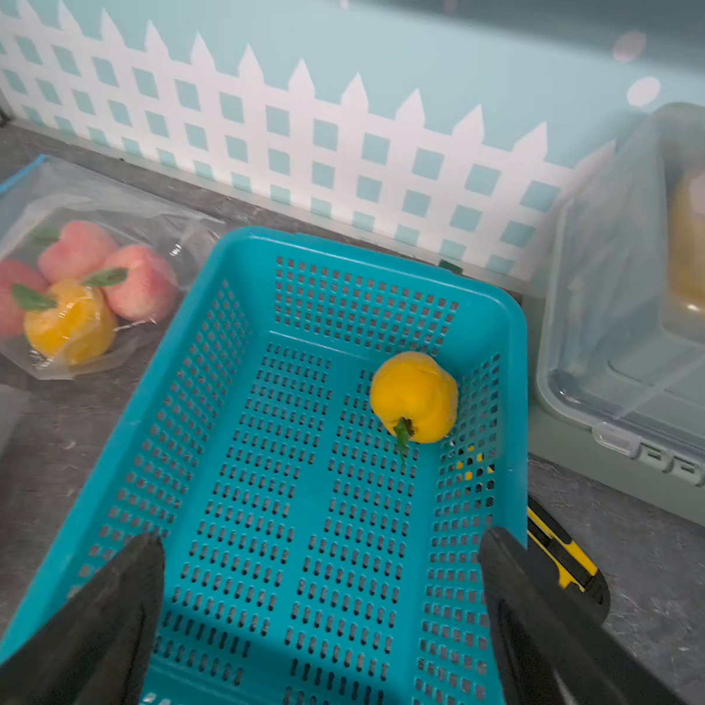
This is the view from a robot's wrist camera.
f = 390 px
**Question:** If each object's y is its pixel distance from the top edge of the image, which is nearer zero, the yellow-black knife at (x=563, y=556) or the yellow peach at (x=416, y=394)?
**Answer:** the yellow peach

**Question:** Which one, the yellow-black knife at (x=563, y=556) or the yellow peach at (x=416, y=394), is not the rightmost of the two?
**Answer:** the yellow peach

**Question:** With 12 o'clock as straight ahead, which is closer to the direction of the yellow-black knife at (x=563, y=556) for a viewer at the camera looking where it looks: 9 o'clock or 3 o'clock?
**Answer:** 3 o'clock

